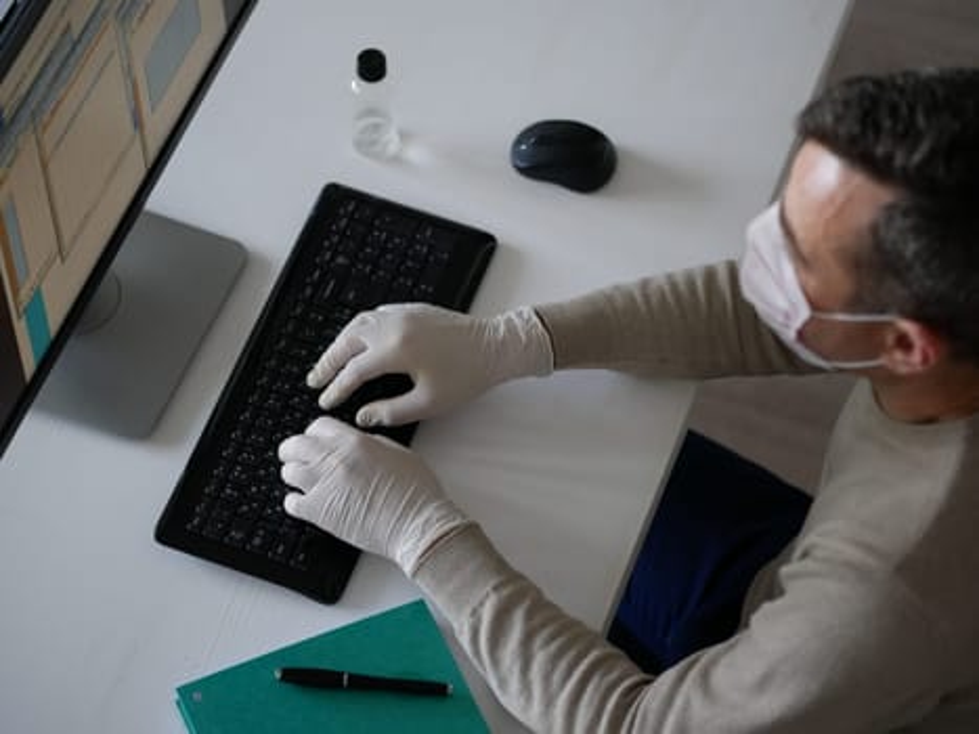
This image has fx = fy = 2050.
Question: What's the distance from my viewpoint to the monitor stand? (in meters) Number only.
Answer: 1.93

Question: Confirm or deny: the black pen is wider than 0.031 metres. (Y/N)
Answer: N

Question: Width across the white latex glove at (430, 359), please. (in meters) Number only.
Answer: 0.10

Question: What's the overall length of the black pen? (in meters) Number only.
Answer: 0.15

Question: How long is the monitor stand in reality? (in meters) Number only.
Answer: 0.22

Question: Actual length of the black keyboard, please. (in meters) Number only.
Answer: 0.37

